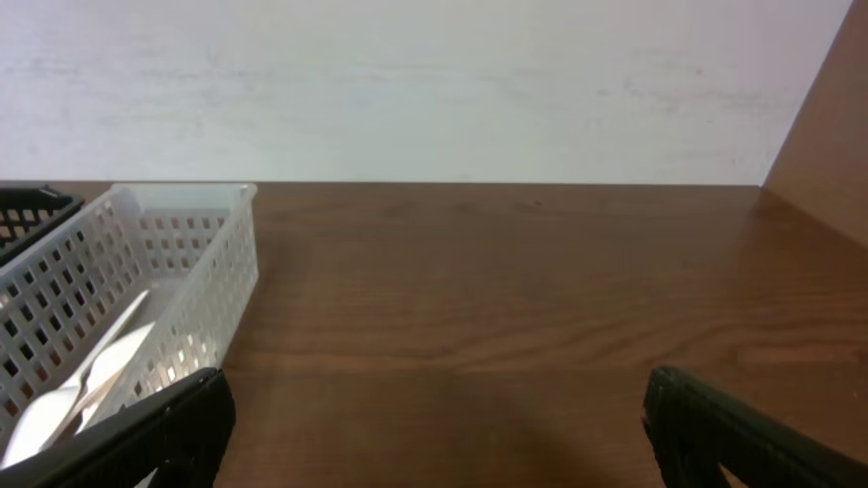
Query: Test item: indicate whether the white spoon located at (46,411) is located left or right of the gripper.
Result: left
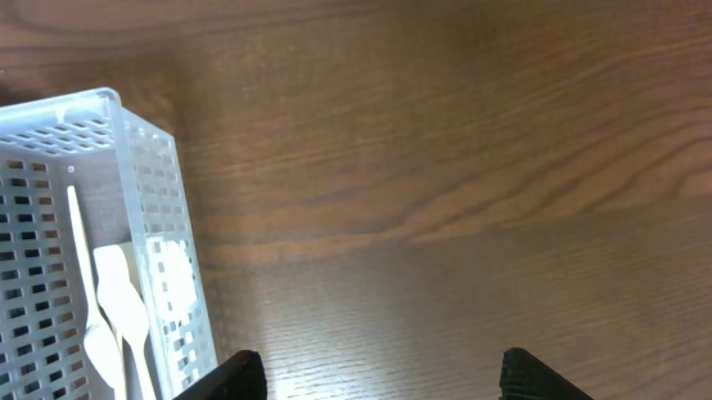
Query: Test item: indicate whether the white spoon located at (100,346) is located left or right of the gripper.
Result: left
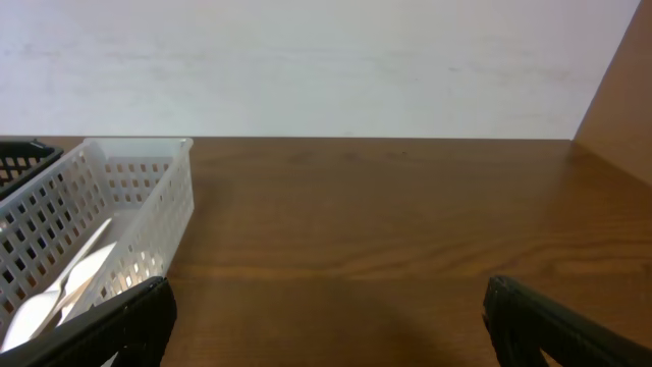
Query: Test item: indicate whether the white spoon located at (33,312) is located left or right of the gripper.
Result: left
